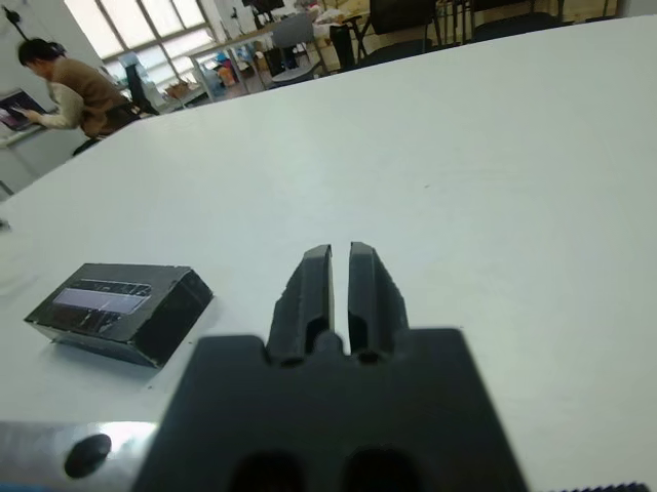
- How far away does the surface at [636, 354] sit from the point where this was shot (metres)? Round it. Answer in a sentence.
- The surface at [636, 354] lies at roughly 0.11 m from the camera.
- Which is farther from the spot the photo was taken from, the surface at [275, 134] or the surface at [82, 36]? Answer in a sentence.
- Comparing the surface at [275, 134] with the surface at [82, 36], the object at greater depth is the surface at [82, 36].
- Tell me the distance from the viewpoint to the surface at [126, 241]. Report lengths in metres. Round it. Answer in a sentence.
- The depth of the surface at [126, 241] is 0.30 m.
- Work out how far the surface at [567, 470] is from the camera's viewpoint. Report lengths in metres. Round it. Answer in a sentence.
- Looking through the camera, the surface at [567, 470] is about 0.09 m away.
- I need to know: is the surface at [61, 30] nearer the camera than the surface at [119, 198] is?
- nope
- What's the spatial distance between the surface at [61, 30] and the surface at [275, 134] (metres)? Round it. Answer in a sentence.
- The surface at [275, 134] lies at a distance from the surface at [61, 30] of about 4.57 m.
